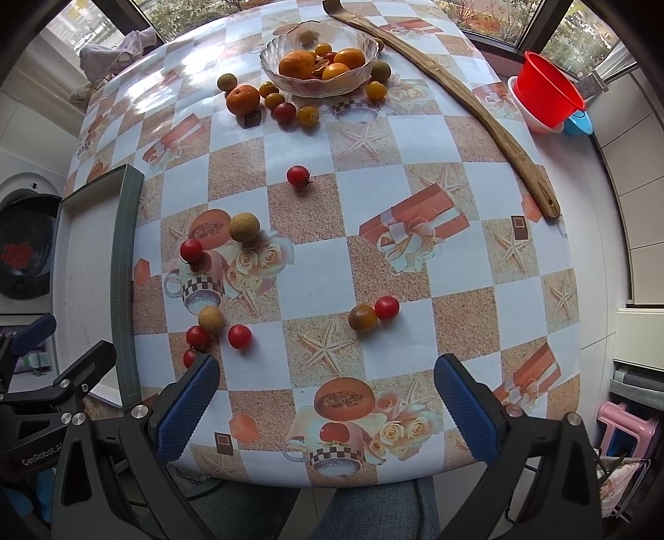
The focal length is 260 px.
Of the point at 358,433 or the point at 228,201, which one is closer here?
the point at 358,433

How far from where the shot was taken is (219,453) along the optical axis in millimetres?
210

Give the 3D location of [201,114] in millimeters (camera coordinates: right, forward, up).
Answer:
(-159, 245, 216)

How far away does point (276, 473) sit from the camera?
202mm

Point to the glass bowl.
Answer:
(320, 85)

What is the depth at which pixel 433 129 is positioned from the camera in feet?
0.711

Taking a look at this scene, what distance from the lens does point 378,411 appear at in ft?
0.670

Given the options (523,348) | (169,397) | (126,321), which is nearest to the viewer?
(169,397)

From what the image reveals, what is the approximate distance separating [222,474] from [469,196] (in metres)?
0.392

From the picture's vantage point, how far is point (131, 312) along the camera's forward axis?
0.770ft

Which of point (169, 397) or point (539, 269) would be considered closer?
point (169, 397)

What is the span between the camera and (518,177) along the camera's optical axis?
20.3cm

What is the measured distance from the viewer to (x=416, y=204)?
0.704 feet

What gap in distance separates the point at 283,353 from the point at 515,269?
23.7 centimetres

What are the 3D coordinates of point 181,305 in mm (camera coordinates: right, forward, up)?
(-147, 231, -22)

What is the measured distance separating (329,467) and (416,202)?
0.263 metres

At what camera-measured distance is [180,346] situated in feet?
0.752

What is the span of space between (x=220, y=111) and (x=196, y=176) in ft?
0.308

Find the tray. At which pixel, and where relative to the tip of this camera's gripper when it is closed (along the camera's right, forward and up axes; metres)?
(127,266), offset (-0.232, 0.101, 0.056)
